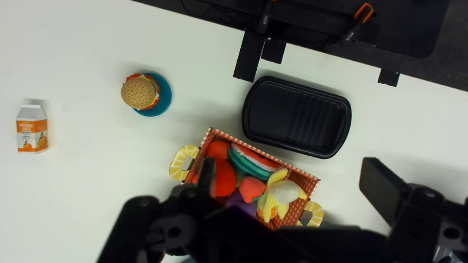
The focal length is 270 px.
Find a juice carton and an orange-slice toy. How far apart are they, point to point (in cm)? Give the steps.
Juice carton: pixel (32, 129), depth ≈ 57.2 cm
Orange-slice toy: pixel (273, 212), depth ≈ 60.0 cm
Offset across the image ≈ 54.9 cm
Depth offset = 60.0 - 57.2 = 2.8 cm
Straight-line distance = √(offset across the image² + depth offset²) = √(54.9² + 2.8²) = 55.0 cm
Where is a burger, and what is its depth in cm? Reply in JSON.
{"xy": [139, 92], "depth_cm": 55.4}
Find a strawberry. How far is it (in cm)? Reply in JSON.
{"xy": [252, 189], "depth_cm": 54.6}
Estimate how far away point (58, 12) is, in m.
0.581
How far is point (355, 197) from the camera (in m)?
0.695
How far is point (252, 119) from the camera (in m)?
0.643
